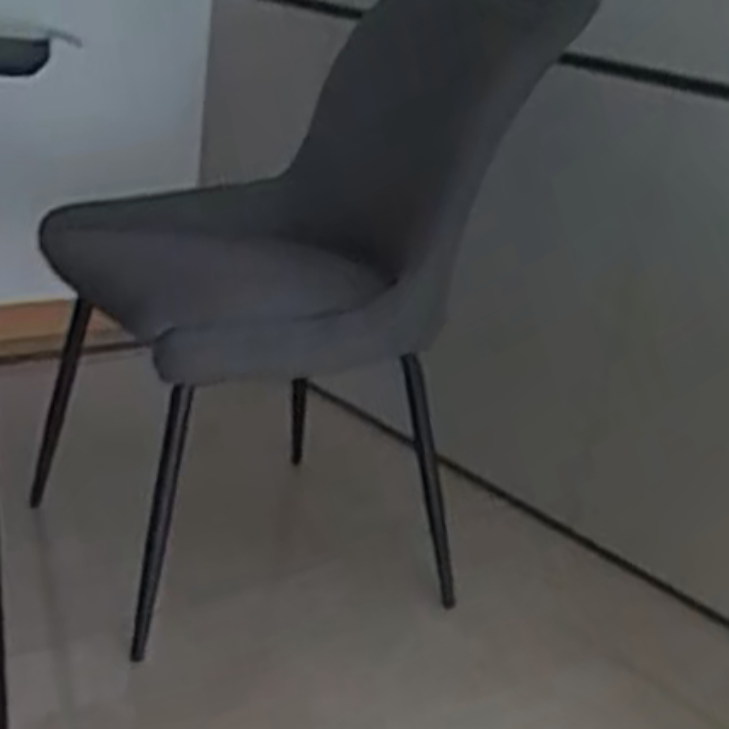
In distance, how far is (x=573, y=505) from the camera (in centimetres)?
165.4

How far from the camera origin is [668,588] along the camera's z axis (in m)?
1.650

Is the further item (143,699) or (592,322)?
(143,699)

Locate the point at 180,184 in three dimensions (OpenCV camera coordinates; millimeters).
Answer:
(-234, -229, 1476)

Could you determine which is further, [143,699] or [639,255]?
[143,699]

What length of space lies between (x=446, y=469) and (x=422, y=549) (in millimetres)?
175

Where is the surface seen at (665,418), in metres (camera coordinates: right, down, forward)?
(0.393, 0.071, 1.499)

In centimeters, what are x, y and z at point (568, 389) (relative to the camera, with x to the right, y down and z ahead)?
(26.9, 3.4, 151.5)

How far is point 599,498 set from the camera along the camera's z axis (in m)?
1.621

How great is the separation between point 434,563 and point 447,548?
0.030 metres

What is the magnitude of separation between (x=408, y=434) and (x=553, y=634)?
0.359 m

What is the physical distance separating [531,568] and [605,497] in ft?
0.512

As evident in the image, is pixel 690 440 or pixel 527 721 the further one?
pixel 690 440

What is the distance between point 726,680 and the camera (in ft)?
4.942

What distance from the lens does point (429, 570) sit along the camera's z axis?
1566 millimetres

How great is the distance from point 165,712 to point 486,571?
0.499 metres

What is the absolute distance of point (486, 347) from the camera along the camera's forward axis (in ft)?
4.788

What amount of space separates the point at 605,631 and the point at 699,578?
0.155 metres

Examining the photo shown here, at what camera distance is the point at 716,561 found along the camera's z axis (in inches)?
62.49

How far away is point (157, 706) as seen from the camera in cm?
160.8

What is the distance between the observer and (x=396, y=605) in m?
1.551
